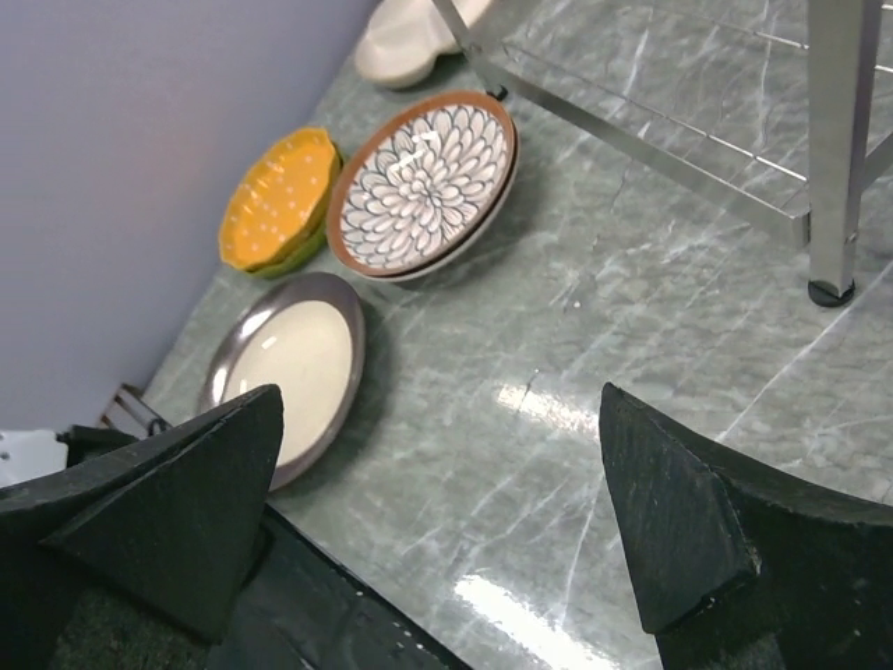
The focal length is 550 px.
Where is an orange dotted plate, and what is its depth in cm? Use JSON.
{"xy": [281, 201], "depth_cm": 66.9}
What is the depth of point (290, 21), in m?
0.774
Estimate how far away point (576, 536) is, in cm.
34.4
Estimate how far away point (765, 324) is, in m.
0.340
